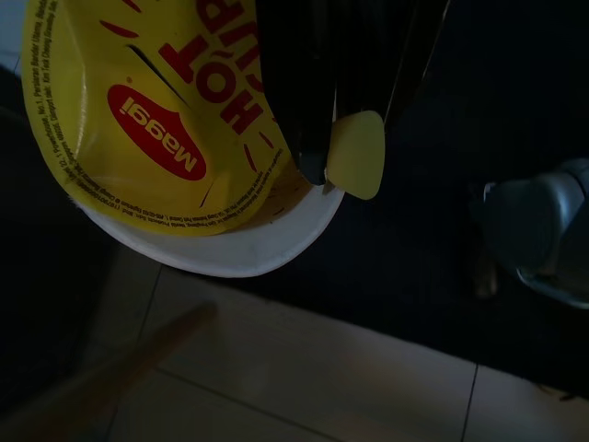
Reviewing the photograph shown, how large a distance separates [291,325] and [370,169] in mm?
634

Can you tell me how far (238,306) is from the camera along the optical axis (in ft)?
2.39

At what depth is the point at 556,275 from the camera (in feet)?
0.90

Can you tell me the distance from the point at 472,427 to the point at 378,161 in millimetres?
667

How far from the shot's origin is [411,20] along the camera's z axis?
0.06 metres

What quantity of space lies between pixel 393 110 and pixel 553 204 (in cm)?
26.3

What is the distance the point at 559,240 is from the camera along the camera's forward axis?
0.26m

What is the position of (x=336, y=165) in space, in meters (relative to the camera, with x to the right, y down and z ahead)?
(0.009, -0.014, 0.081)

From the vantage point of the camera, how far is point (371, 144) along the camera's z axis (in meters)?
0.08

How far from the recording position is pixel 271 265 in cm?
11.7

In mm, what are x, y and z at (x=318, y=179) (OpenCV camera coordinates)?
(6, -11, 87)

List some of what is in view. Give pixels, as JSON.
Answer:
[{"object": "yellow-lidded noodle cup", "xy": [175, 138]}]

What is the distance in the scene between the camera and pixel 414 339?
627 mm

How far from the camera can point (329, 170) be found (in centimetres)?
8.3
